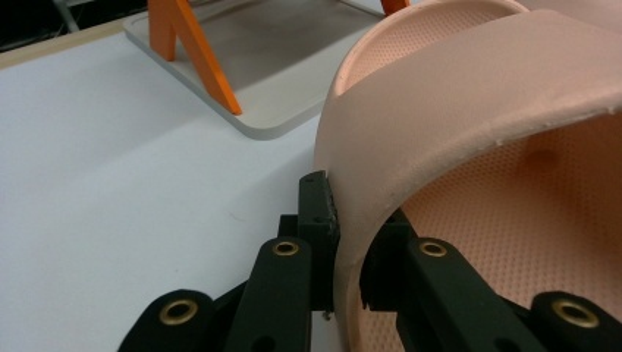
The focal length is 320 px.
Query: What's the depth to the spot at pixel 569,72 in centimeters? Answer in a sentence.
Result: The spot at pixel 569,72 lies at roughly 6.3 centimeters from the camera.
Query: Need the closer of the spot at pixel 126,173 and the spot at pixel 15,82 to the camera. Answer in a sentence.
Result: When the spot at pixel 126,173 and the spot at pixel 15,82 are compared by distance to the camera, the closer is the spot at pixel 126,173.
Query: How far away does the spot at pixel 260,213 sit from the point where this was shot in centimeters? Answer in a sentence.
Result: Along the camera's viewing axis, the spot at pixel 260,213 is 20.2 centimeters out.
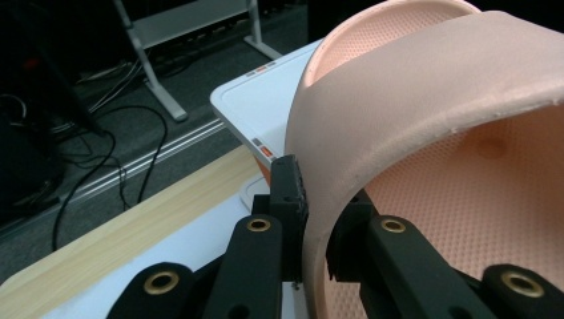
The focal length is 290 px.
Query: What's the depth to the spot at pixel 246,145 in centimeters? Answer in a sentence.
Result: The spot at pixel 246,145 lies at roughly 24.3 centimeters from the camera.
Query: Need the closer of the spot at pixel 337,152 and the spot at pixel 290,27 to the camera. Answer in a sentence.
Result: When the spot at pixel 337,152 and the spot at pixel 290,27 are compared by distance to the camera, the closer is the spot at pixel 337,152.
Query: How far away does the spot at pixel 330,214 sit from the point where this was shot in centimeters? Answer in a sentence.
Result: Along the camera's viewing axis, the spot at pixel 330,214 is 7.4 centimeters out.
